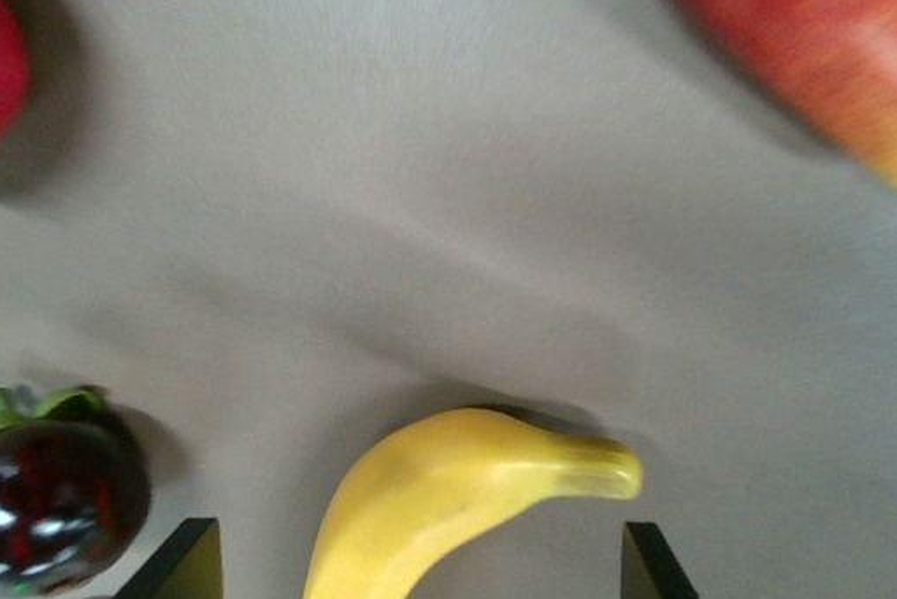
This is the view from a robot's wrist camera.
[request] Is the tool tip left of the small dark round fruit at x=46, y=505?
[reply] Nope.
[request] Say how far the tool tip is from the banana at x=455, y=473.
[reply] 3.7 cm.
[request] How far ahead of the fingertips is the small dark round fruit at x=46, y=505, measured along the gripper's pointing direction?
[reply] 4.0 cm.
